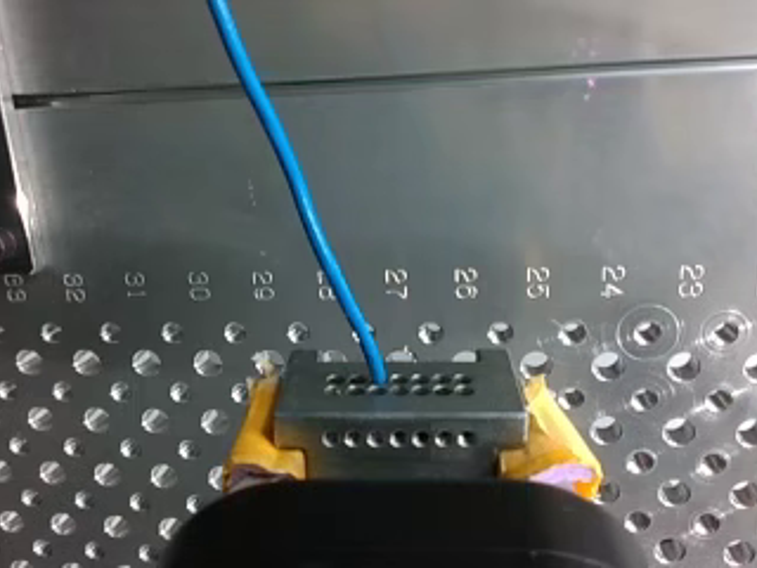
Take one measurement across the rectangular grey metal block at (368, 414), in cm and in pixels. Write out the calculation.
Physical size ≈ 4.1 cm
Opposite edges: (273, 416), (526, 413)
Apparent size = sqrt((526 - 273)^2 + (416 - 413)^2) = 253 px
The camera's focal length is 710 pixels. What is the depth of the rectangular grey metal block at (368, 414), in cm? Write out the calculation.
Depth = focal length * physical size / apparent size = 710 * 4.1 / 253 = 11.5 cm
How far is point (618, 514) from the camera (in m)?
0.217
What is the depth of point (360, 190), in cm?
19.8
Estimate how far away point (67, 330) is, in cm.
22.5
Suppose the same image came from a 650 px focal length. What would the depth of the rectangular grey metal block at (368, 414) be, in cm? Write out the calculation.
Depth = focal length * physical size / apparent size = 650 * 4.1 / 253 = 10.5 cm
